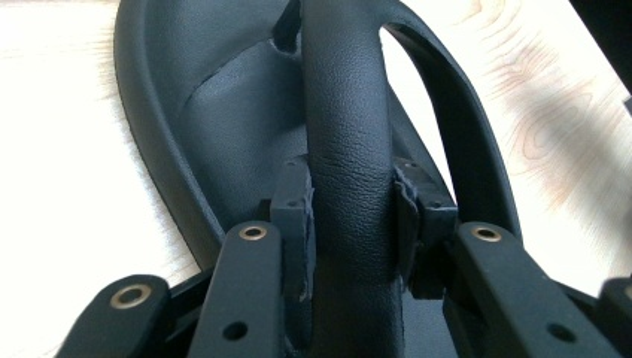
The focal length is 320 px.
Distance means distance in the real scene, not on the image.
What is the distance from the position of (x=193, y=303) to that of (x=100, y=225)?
61 millimetres

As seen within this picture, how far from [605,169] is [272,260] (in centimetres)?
35.8

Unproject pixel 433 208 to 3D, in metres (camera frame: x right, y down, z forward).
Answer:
(0.026, 0.007, 0.073)

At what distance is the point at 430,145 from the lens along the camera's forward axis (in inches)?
7.58

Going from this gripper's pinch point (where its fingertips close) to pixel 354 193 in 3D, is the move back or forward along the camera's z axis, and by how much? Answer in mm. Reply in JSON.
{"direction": "back", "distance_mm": 29}

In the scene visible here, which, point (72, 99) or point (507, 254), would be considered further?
point (72, 99)

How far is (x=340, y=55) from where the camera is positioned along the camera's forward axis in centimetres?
8.5

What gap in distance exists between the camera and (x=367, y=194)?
0.271ft

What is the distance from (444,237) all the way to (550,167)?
23.3 centimetres

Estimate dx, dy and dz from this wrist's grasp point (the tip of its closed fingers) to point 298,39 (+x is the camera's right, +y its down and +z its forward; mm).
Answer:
(-17, -60, 23)

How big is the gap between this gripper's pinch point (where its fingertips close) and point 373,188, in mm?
29

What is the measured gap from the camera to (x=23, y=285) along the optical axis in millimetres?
93

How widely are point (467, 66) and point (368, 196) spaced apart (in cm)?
20.5

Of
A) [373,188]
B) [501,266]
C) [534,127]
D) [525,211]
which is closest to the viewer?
[501,266]

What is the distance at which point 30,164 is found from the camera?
0.103 m

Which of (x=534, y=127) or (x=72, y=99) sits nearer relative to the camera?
(x=72, y=99)

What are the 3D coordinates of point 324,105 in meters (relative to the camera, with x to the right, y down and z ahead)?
(0.002, -0.019, 0.082)

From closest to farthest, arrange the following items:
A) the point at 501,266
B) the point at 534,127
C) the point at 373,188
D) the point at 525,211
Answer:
the point at 501,266, the point at 373,188, the point at 525,211, the point at 534,127

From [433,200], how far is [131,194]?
9.9 centimetres

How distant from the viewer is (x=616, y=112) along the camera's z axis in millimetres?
349

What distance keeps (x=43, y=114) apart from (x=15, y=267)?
0.050m

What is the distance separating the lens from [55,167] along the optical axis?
0.346 ft

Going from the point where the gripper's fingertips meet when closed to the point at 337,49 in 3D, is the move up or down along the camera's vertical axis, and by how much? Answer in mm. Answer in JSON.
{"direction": "up", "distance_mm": 36}

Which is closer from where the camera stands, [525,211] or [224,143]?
[224,143]

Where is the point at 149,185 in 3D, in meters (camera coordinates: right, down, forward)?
(-0.060, 0.002, 0.117)

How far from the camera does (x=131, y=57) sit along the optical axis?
0.316 ft

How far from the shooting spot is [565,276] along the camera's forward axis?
0.702 ft
